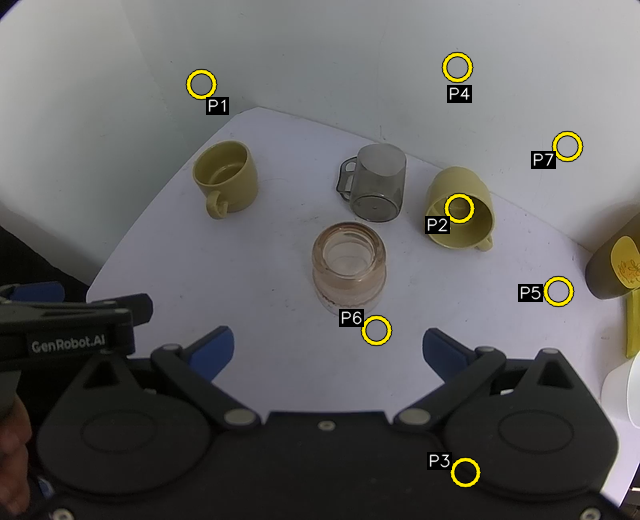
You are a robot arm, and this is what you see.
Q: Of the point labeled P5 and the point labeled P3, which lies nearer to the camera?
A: point labeled P3
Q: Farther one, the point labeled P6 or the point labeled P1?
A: point labeled P1
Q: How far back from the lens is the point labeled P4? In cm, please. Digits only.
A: 27.0
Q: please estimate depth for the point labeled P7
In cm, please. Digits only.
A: 25.9
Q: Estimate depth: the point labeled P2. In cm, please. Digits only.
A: 36.4
